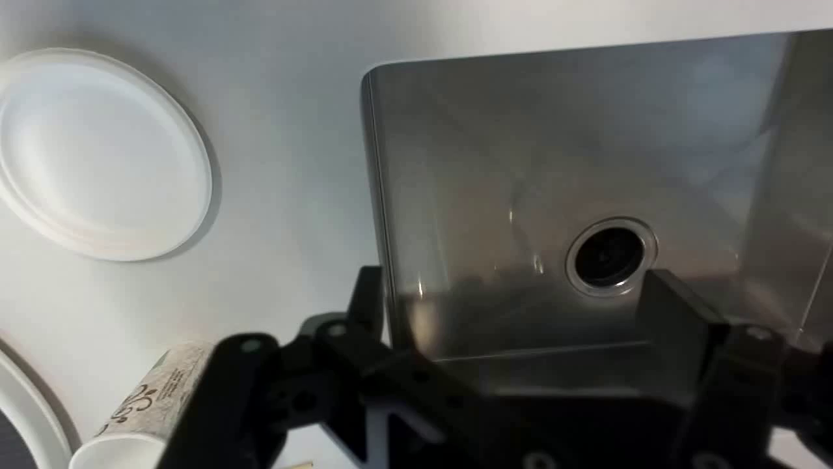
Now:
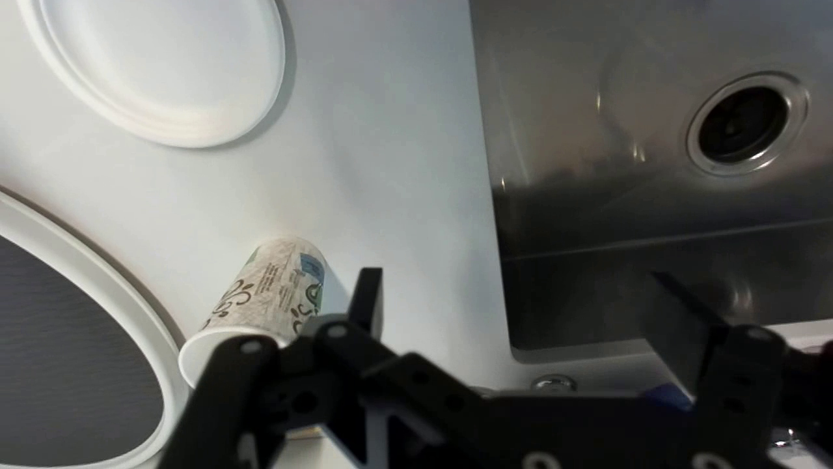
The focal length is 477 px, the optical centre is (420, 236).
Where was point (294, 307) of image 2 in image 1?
hidden
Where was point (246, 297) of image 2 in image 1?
[147, 403]
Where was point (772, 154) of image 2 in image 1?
[633, 283]
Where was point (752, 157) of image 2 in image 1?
[617, 284]
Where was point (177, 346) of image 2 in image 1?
[71, 448]
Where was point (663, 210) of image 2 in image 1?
[551, 324]
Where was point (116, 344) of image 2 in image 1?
[5, 446]
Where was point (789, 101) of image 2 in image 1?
[643, 242]
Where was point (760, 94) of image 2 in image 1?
[622, 234]
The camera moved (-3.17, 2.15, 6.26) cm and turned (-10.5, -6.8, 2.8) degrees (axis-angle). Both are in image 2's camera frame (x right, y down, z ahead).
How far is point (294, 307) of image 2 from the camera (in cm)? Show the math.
Match in image 1: hidden, so can't triangulate
Depth ≈ 33.2 cm
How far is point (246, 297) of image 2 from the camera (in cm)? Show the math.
Match in image 1: (147, 403)
Lens distortion: small
Corrected for the turn = (147, 403) rotated by (10.5, 6.8, -2.8) degrees = (233, 314)
Disparity in y = 314 - 297 = 17 px
Pixels from centre = 314 - 236 = 78 px
Depth = (focal length × move down - pixels from centre × move ahead) / disparity = (477 × 2.15 - 78 × 6.26) / 17 = (1025.55 - 488.28) / 17 = 537.27 / 17 = 31.6 cm
